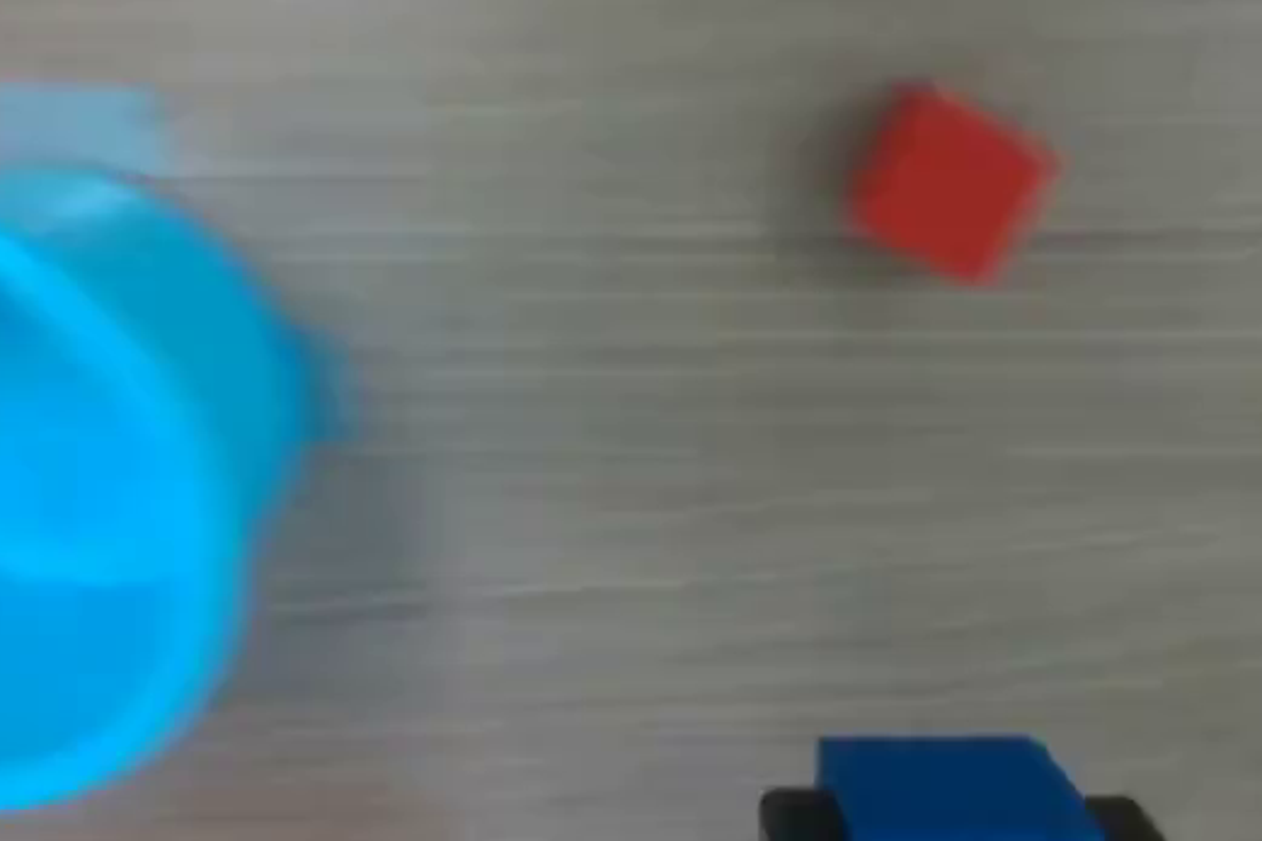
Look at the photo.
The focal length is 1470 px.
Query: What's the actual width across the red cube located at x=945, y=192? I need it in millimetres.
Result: Approximately 28 mm
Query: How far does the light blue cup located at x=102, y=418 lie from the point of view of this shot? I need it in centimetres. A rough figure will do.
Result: Approximately 29 cm
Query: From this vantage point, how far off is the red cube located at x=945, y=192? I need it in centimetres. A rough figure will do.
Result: Approximately 25 cm
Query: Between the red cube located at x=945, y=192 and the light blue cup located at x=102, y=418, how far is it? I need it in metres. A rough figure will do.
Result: Approximately 0.17 m
